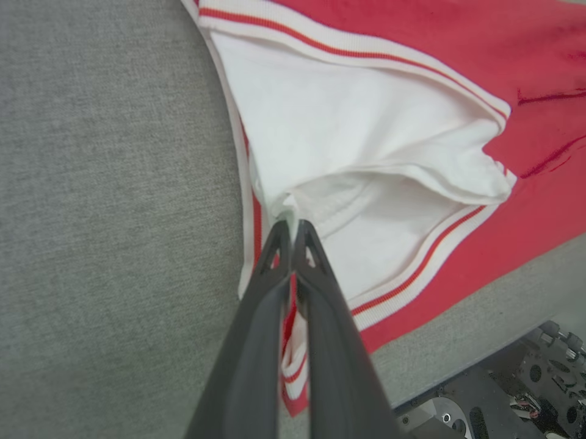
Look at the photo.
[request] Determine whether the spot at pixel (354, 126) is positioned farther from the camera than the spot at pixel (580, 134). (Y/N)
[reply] N.
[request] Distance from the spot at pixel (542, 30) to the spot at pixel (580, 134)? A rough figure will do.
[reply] About 7 centimetres.
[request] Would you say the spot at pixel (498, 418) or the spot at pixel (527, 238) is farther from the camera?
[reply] The spot at pixel (498, 418).
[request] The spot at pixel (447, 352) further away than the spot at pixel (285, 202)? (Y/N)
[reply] Y.
